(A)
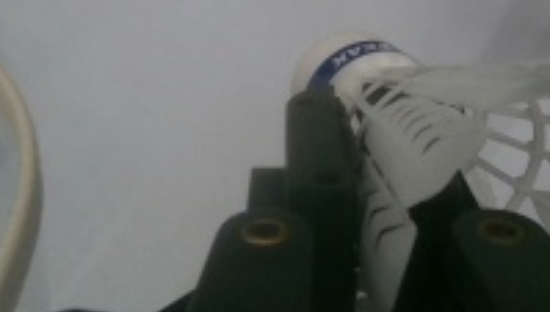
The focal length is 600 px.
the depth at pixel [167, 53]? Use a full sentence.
Pixel [167, 53] sits 326 mm from the camera.
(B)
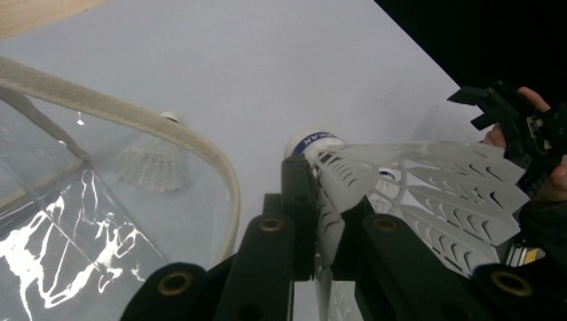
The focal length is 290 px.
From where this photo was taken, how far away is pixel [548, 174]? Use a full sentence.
Pixel [548, 174] has a depth from the camera of 322 mm.
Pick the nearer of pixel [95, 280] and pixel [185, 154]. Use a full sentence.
Of pixel [95, 280] and pixel [185, 154], the lower depth value goes to pixel [95, 280].
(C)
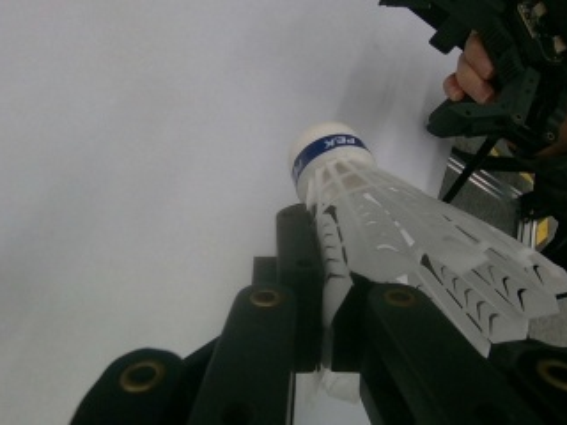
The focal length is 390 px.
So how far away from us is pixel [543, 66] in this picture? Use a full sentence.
Pixel [543, 66] sits 243 mm from the camera.
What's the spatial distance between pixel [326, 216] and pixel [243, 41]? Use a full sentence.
The distance separating pixel [326, 216] and pixel [243, 41] is roughly 265 mm.
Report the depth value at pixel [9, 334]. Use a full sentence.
Seen from the camera, pixel [9, 334] lies at a depth of 193 mm.
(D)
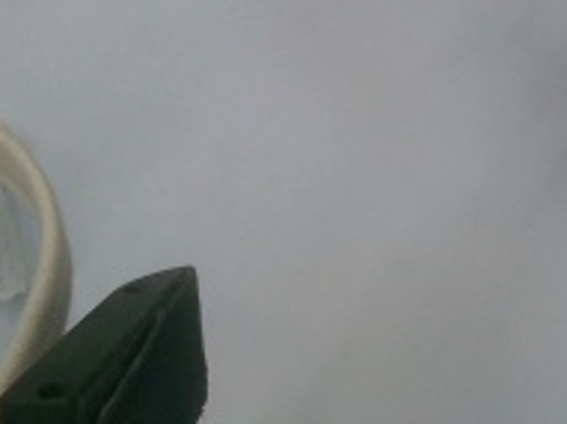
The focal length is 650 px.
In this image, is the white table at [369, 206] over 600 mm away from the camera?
Nope
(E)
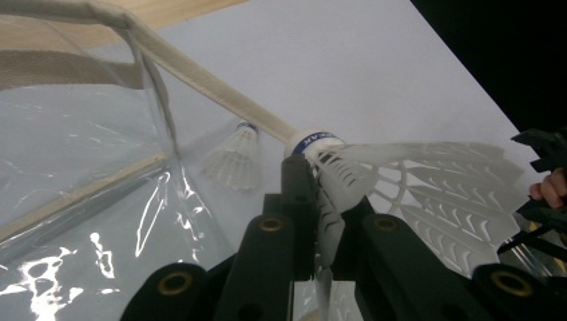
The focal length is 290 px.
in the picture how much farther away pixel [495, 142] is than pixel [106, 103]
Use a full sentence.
The difference in camera distance, pixel [495, 142] minus pixel [106, 103], is 173 mm.
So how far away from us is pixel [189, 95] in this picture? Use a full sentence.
The distance from the camera to pixel [189, 95] is 340 mm.
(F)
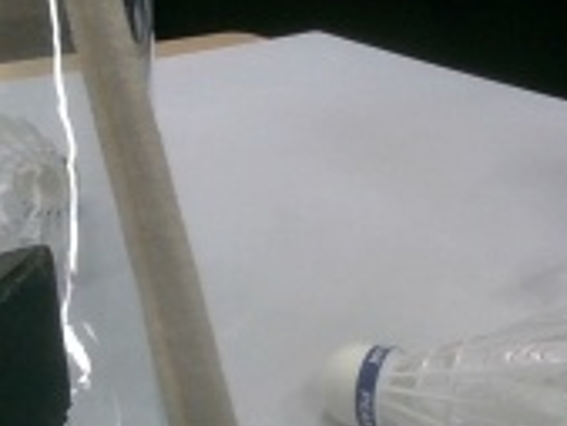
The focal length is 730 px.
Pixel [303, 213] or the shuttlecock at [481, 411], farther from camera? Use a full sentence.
Comparing the shuttlecock at [481, 411] and pixel [303, 213], the more distant object is pixel [303, 213].
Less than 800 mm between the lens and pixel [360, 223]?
Yep
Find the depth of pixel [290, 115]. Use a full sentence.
From the lens, pixel [290, 115] is about 490 mm away.
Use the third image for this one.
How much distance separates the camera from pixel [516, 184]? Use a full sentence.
Pixel [516, 184] is at a depth of 1423 mm.
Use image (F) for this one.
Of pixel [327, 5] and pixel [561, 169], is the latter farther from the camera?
Nope
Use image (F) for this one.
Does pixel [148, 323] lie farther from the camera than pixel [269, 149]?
Nope
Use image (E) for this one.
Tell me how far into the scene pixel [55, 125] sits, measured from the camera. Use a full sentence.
Pixel [55, 125] lies at roughly 287 mm from the camera.
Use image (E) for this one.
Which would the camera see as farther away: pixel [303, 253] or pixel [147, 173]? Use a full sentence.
Between pixel [303, 253] and pixel [147, 173], the greater distance from the camera belongs to pixel [147, 173].
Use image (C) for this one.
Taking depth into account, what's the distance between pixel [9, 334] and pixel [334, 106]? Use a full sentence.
As the crow flies, pixel [9, 334] to pixel [334, 106] is 275 mm.
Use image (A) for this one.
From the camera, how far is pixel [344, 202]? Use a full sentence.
Looking through the camera, pixel [344, 202] is about 84 mm away.
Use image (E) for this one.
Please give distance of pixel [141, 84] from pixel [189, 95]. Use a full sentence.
Pixel [141, 84] and pixel [189, 95] sit about 176 mm from each other.
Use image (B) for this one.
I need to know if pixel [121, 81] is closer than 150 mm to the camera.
Nope
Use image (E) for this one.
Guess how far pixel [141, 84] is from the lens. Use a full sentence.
The distance from the camera to pixel [141, 84] is 169 mm.
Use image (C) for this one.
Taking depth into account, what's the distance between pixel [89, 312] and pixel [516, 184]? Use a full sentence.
Taking depth into account, pixel [89, 312] and pixel [516, 184] are 1555 mm apart.
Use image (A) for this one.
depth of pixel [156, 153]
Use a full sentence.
In camera coordinates, pixel [156, 153] has a depth of 311 mm.
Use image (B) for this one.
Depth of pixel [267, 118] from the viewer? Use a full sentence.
The distance from the camera to pixel [267, 118] is 363 mm.
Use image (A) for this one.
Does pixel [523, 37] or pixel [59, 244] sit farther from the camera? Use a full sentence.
Of pixel [523, 37] and pixel [59, 244], the more distant from the viewpoint is pixel [523, 37].
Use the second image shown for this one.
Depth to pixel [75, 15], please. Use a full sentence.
Seen from the camera, pixel [75, 15] lies at a depth of 322 mm.
